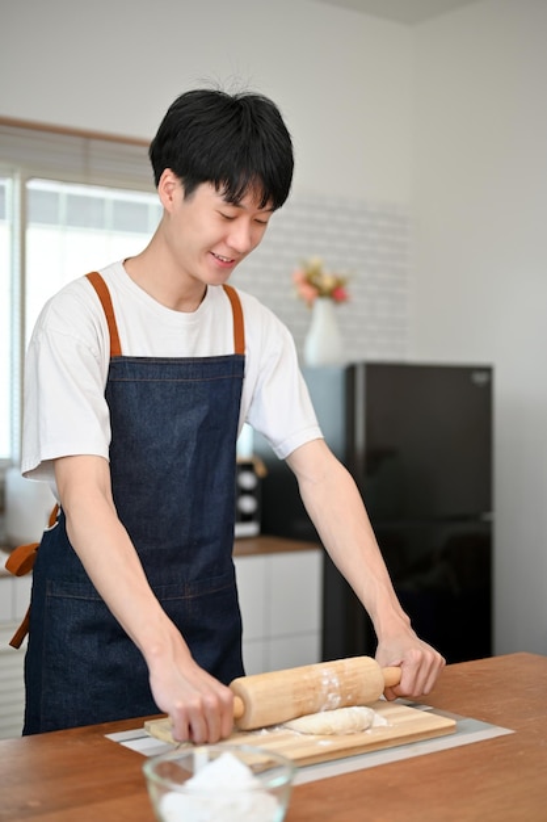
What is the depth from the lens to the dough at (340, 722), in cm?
149.2
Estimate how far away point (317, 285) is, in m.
4.547
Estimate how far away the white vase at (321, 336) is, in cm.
449.6
